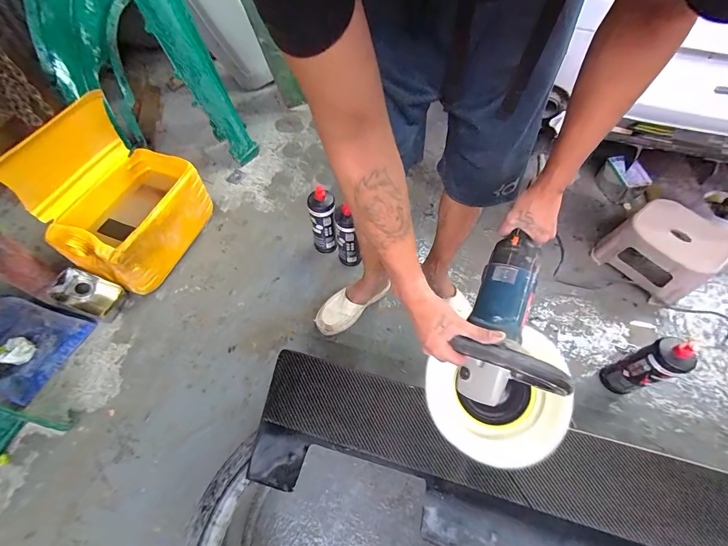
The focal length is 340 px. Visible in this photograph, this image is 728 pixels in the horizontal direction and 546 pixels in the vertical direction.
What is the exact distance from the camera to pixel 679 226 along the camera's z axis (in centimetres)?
104.6

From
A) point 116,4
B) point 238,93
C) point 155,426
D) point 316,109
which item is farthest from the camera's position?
point 238,93

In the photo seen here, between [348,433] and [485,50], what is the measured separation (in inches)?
28.02

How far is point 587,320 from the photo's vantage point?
1058 mm

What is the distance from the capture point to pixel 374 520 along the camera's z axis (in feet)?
2.594

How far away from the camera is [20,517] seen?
82.0 cm

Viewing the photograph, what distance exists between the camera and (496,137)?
617 millimetres

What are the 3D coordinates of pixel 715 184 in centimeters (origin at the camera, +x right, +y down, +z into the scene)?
(116.2, -29.4, 111.3)

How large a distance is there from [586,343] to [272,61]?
162.6 centimetres

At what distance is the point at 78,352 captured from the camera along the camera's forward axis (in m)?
1.008

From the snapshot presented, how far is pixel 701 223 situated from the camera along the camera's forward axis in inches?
40.55

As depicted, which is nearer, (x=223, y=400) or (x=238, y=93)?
(x=223, y=400)

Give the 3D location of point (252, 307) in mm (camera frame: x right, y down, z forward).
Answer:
(-360, 112, 1082)

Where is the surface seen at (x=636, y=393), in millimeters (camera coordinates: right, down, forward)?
(762, 337, 942)

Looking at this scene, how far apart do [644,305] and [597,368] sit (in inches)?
12.07

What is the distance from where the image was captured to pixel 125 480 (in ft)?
2.779

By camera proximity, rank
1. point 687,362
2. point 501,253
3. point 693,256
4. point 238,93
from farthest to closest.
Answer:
point 238,93
point 693,256
point 687,362
point 501,253

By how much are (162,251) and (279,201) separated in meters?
0.456

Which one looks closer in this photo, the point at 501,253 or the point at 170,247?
the point at 501,253

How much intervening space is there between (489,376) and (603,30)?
48.0cm

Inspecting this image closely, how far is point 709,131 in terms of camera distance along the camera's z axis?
3.631 feet

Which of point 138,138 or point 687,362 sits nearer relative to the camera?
point 687,362

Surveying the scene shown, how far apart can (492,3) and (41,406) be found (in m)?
1.393
